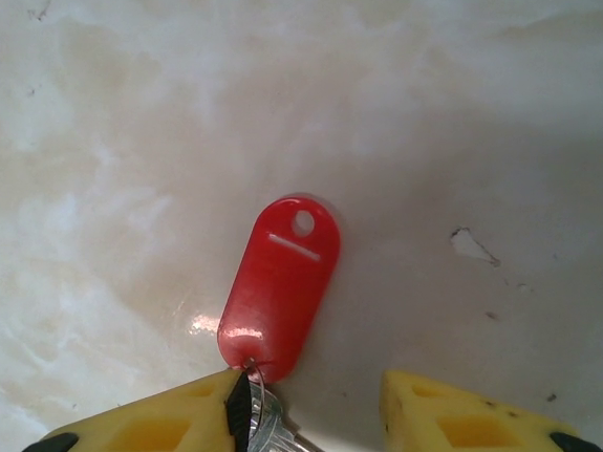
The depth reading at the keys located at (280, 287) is 10.0 cm.
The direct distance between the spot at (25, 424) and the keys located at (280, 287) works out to 10.3 cm.
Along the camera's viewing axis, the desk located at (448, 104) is 8.7 cm out.
